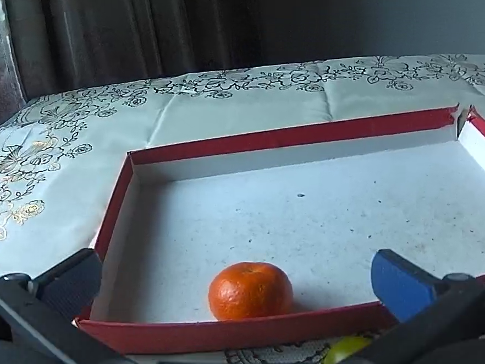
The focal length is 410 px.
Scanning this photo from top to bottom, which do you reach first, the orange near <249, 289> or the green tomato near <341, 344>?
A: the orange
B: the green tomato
A: the orange
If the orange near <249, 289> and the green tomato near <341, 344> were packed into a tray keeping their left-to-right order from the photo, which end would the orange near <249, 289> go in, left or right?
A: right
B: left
B: left
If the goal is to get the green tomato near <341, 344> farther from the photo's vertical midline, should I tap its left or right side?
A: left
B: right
A: left
